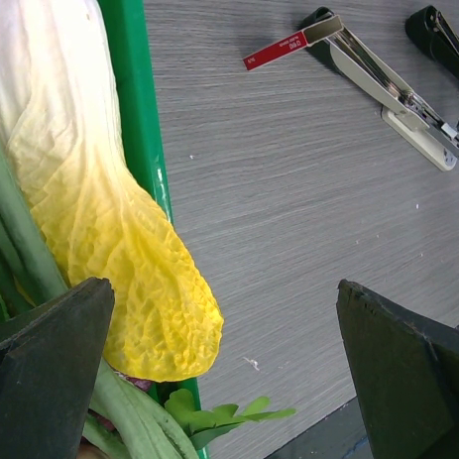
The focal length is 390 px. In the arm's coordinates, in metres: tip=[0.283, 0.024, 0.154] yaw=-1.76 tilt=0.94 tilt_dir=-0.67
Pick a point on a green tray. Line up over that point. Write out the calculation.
Green tray: at (124, 15)
Where the gripper would land: (176, 272)
Gap right in the image ≈ -0.011 m
Gap up in the image ≈ 0.129 m
Image right, in the arm's axes = (cos(yaw), sin(yaw)) = (cos(-1.76), sin(-1.76)) = (-0.188, -0.982)
Image up, in the arm's axes = (-sin(yaw), cos(yaw)) = (0.982, -0.188)
Move = gap right * image right + gap up * image up = -0.011 * (-0.188, -0.982) + 0.129 * (0.982, -0.188) = (0.129, -0.013) m
New position = tip + move = (0.283, 0.024) + (0.129, -0.013) = (0.412, 0.011) m
Length of the move = sqrt(0.129^2 + (-0.013)^2) = 0.130 m
Lined up already (within 0.02 m)? 0.130 >= 0.02, so no
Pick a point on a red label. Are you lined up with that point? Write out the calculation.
Red label: at (295, 42)
Where the gripper would land: (176, 272)
Gap right in the image ≈ 0.108 m
Gap up in the image ≈ 0.143 m
Image right, in the arm's axes = (cos(yaw), sin(yaw)) = (cos(-1.76), sin(-1.76)) = (-0.188, -0.982)
Image up, in the arm's axes = (-sin(yaw), cos(yaw)) = (0.982, -0.188)
Move = gap right * image right + gap up * image up = 0.108 * (-0.188, -0.982) + 0.143 * (0.982, -0.188) = (0.120, -0.133) m
New position = tip + move = (0.283, 0.024) + (0.120, -0.133) = (0.403, -0.109) m
Length of the move = sqrt(0.120^2 + (-0.133)^2) = 0.179 m
Lined up (within 0.02 m)? 0.179 >= 0.02, so no
